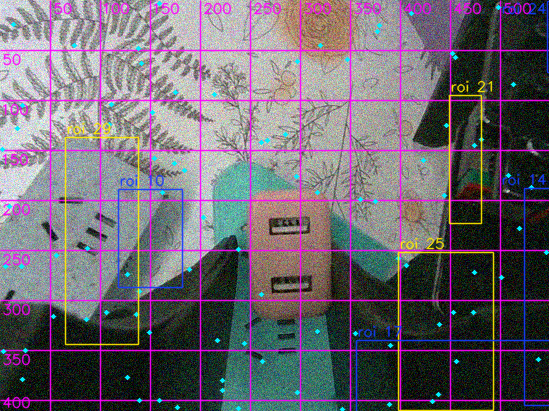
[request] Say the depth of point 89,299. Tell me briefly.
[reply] Looks like 0.145 m.
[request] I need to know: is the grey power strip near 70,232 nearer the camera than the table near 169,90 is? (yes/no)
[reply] Yes.
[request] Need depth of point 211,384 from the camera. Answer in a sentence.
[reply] The depth is 0.096 m.
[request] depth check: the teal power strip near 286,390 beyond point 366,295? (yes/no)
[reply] Yes.
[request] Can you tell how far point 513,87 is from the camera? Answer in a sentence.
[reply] Point 513,87 sits about 0.094 m away.
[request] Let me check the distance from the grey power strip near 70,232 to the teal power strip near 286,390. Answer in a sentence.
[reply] My estimate is 0.109 m.
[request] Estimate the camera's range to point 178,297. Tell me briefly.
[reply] Approximately 0.087 m.
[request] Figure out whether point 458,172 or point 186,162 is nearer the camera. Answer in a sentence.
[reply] The nearer one is point 458,172.
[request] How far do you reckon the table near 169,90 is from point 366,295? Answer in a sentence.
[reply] The distance is about 0.139 m.
